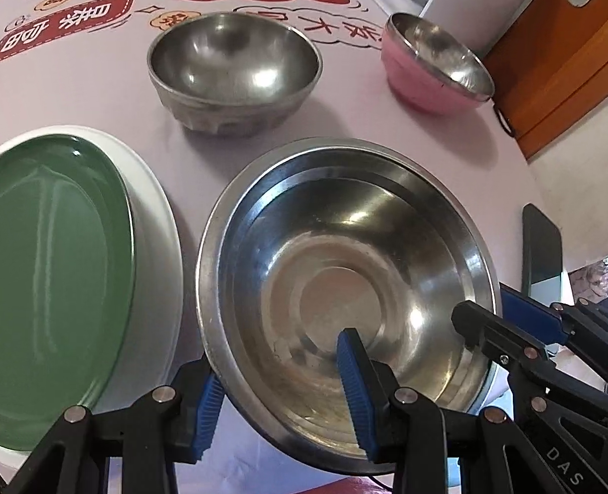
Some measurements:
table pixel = <84, 86>
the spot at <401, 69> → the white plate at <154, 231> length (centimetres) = 23.2
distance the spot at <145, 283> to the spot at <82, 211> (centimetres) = 5.1
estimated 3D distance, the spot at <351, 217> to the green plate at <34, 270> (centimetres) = 17.6
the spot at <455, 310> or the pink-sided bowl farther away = pink-sided bowl
